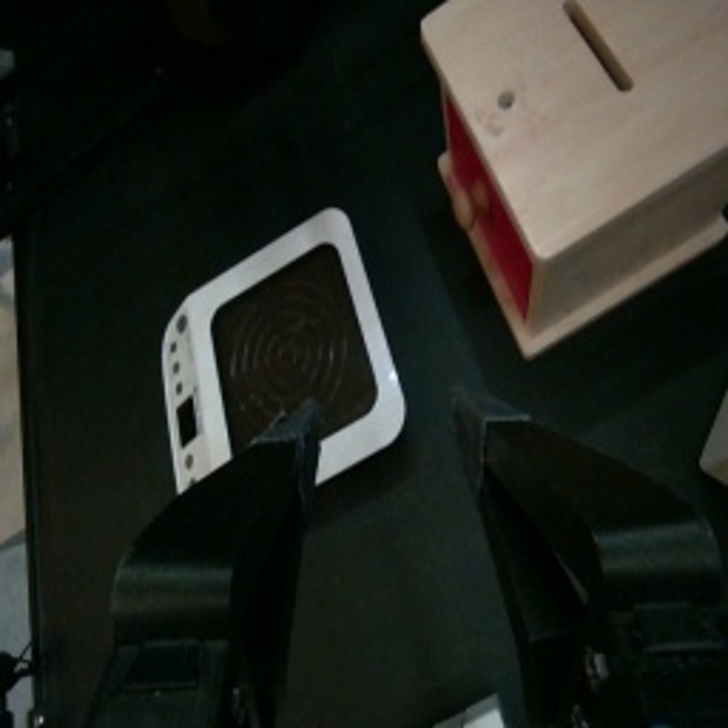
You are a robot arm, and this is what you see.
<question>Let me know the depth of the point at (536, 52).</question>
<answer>25.1 centimetres</answer>
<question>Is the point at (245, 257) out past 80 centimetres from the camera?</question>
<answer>no</answer>
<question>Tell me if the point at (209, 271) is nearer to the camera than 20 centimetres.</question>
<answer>no</answer>
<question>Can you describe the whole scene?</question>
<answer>Two black gripper fingers reach in from the bottom of the view over a dark tabletop. A white device with rounded corners, small buttons and a dark panel marked with rings lies near the middle. At the upper right is a pale box with a slot and a round hole in its top and a red panel with a knob on one side.</answer>
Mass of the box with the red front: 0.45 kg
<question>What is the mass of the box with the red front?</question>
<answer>0.45 kg</answer>
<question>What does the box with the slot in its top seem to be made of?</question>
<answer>Light-coloured wood</answer>
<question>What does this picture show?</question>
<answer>A black two-fingered gripper points over a dark surface that holds a white-framed device with a dark panel and a wooden box with a red front.</answer>
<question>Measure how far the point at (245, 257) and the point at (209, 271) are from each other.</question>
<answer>3.6 centimetres</answer>
